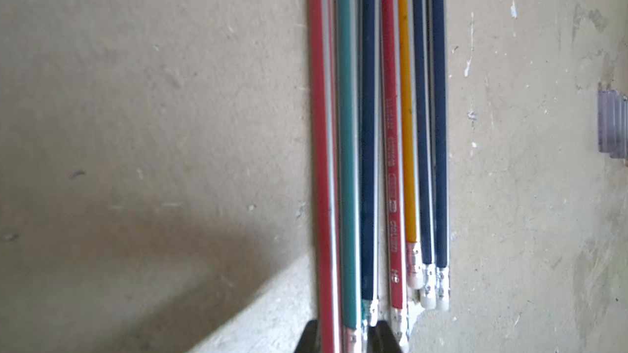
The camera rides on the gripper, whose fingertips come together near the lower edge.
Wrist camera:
Q1. Compute the distance along the gripper's forward axis from the finger tips to the red pencil at (325,169). [inches] Just the number.
A1. 1.5

Q2. What's the gripper-frame vertical offset between the gripper's line and the red pencil at (325,169)? [inches]
A2. up: 1.2

Q3. Give the lateral move that would center the gripper on the red pencil at (325,169). [inches]
A3. left: 0.3

